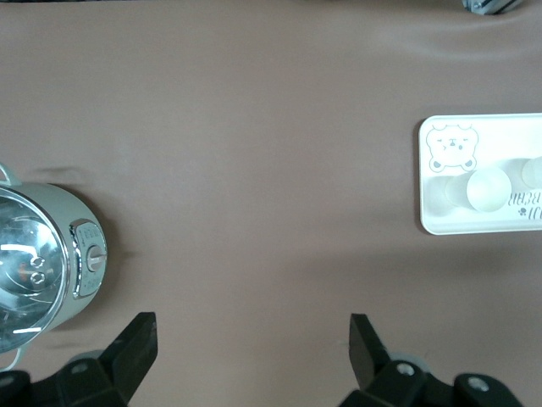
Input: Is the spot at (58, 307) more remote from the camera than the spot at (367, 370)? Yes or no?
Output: Yes.
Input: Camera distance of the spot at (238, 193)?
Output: 59.9 cm.
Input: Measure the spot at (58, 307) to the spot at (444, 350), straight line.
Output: 67.1 cm.
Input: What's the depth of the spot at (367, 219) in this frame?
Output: 61.3 cm.
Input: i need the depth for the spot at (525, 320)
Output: 63.8 cm.
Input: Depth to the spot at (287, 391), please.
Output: 61.5 cm.
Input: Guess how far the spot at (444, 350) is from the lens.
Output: 63.0 cm.
